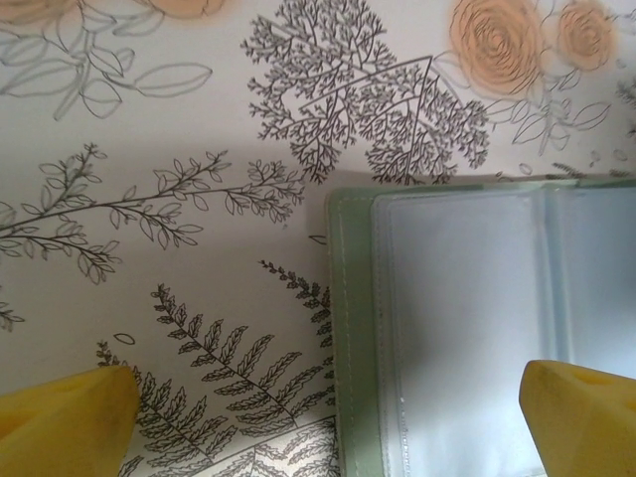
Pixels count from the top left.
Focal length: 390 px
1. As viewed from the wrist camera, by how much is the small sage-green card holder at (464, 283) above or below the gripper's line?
Go 0.2 inches up.
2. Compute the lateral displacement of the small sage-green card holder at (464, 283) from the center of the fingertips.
Estimate: 1.7 inches right.
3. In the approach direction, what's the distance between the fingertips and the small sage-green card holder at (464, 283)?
1.4 inches from the fingertips.
